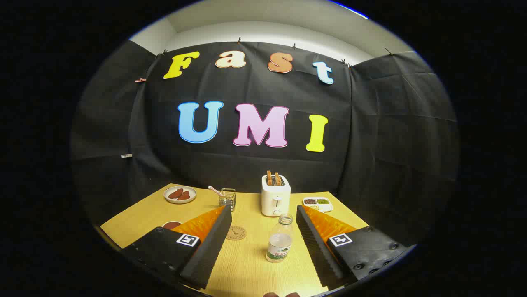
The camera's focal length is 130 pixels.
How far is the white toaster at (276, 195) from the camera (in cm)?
55.6
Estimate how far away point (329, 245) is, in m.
0.06
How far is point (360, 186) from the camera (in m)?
0.84
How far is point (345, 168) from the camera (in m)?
0.98
